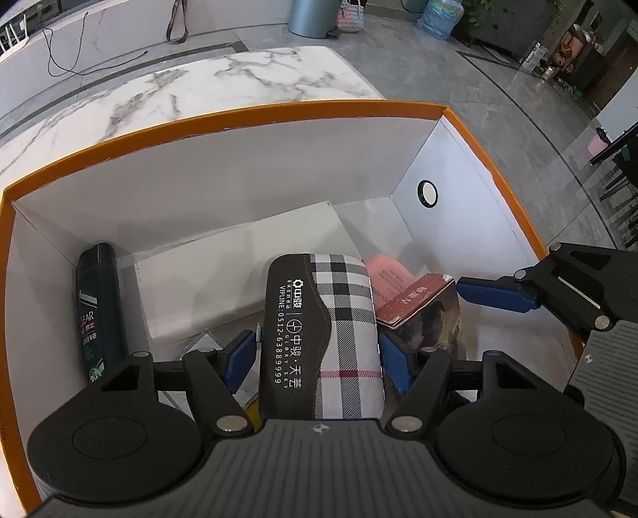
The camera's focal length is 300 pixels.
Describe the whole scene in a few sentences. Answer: A black gripper with blue pads reaches into a white box with an orange rim, which sits on a white marble-patterned surface. Inside are a plaid and dark package, a dark bottle, a white carton and some smaller packaged items. Beyond it is a grey tiled floor with a few household things on it.
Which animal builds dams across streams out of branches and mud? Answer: The beaver
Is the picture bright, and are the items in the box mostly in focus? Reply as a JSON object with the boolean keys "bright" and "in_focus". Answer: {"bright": true, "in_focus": true}
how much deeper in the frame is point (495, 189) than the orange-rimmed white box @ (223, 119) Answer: 3.2 cm
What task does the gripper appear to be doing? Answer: Picking up or placing a packaged item in a box
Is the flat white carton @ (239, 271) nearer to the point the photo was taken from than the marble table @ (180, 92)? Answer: Yes
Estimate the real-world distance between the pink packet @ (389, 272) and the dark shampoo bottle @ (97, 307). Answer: 19.0 cm
